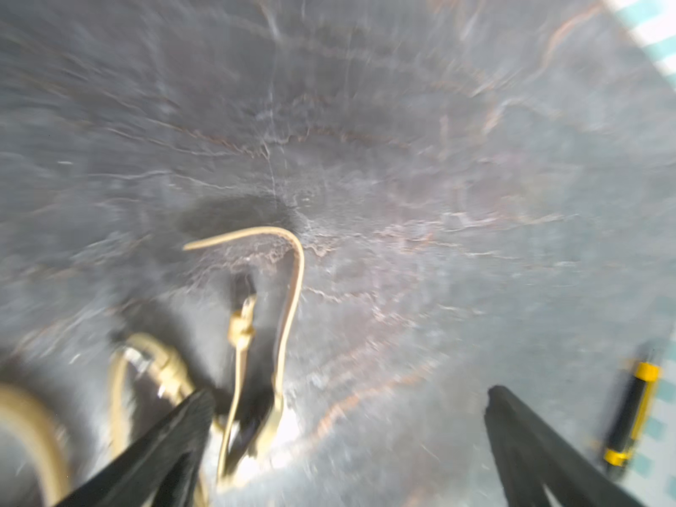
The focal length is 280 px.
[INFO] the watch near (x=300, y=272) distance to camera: 14 cm
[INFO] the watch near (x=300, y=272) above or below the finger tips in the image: above
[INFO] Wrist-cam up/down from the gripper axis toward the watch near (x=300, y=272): up
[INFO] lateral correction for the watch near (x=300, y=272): left
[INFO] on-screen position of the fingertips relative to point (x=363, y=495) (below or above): above
